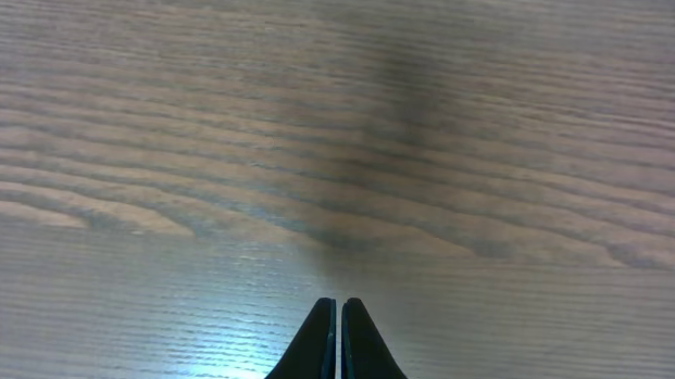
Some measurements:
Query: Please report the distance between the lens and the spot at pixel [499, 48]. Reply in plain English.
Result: It's 22.5 centimetres away.
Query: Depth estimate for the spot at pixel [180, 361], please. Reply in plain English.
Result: It's about 18.9 centimetres away.
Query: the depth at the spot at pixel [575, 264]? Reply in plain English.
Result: It's about 20.2 centimetres away.
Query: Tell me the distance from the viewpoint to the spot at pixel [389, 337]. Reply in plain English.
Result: 19.4 centimetres or so.
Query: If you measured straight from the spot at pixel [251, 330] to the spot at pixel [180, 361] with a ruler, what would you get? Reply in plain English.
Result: Close to 4.1 centimetres.
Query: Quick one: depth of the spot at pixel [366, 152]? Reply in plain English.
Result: Roughly 21.1 centimetres from the viewpoint.
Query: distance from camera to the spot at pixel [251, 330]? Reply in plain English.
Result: 19.3 centimetres from the camera.
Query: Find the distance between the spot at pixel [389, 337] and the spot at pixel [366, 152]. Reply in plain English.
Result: About 10.6 centimetres.
